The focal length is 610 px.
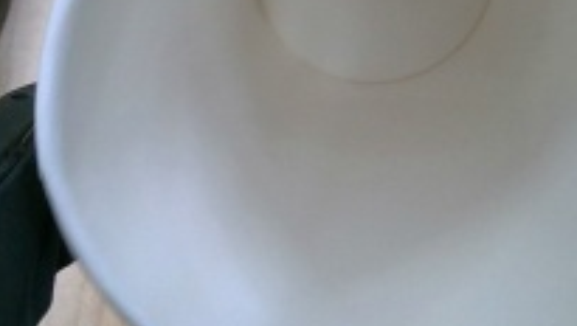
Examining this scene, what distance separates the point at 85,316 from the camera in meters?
0.176

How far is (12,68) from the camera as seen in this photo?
7.09 inches

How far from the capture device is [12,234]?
7.0cm

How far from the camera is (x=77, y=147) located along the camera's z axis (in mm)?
68

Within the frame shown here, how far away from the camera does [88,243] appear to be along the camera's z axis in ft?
0.223

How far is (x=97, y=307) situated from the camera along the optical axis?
17.7cm
